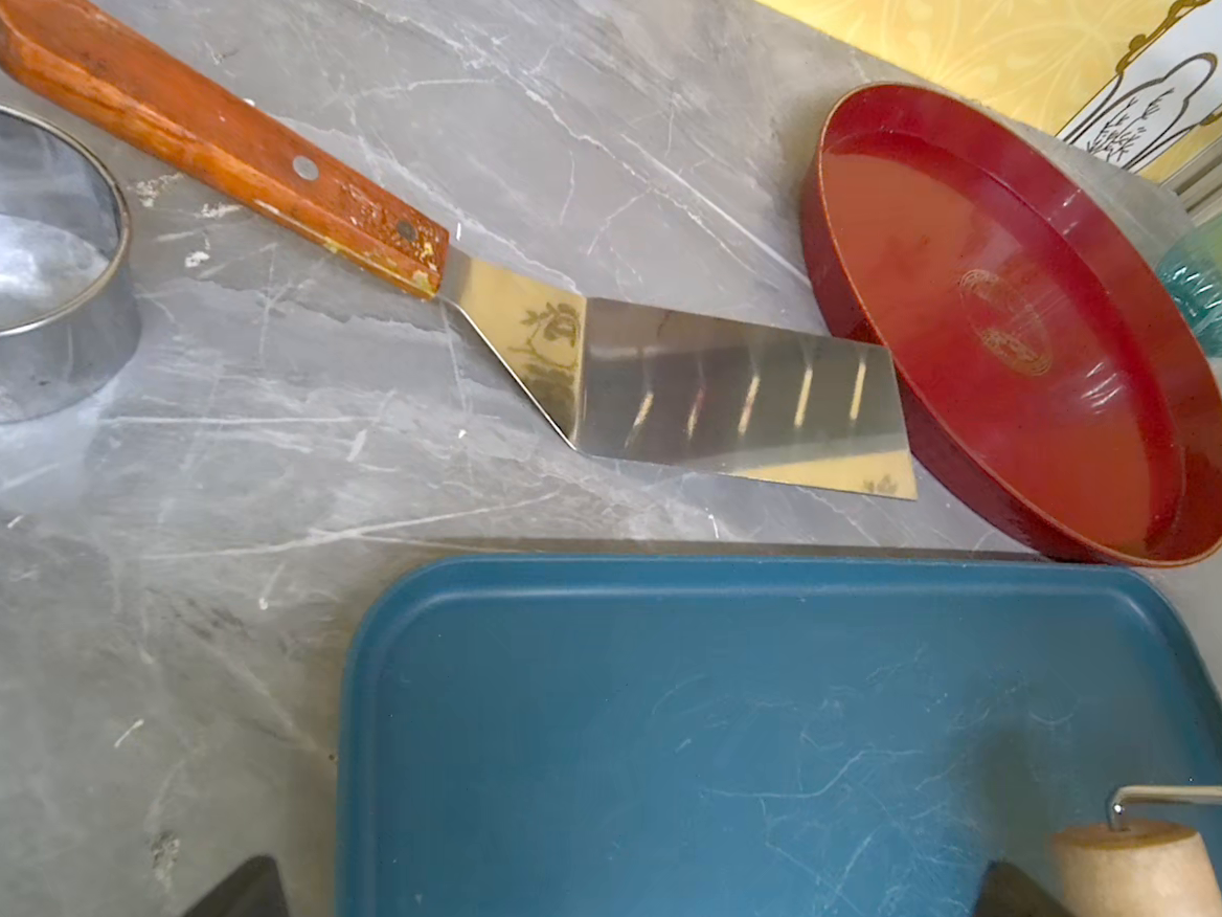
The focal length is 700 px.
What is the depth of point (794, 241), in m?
0.36
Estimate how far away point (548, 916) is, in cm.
18.3
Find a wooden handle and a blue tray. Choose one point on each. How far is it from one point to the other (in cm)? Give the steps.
Wooden handle: at (64, 47), depth ≈ 16.6 cm
Blue tray: at (692, 780), depth ≈ 21.5 cm
Offset in the image plane ≈ 23.8 cm
Depth offset = 21.5 - 16.6 = 4.9 cm
Total distance = √(offset in the image plane² + depth offset²) = √(23.8² + 4.9²) = 24.3 cm
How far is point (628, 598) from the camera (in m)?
0.23
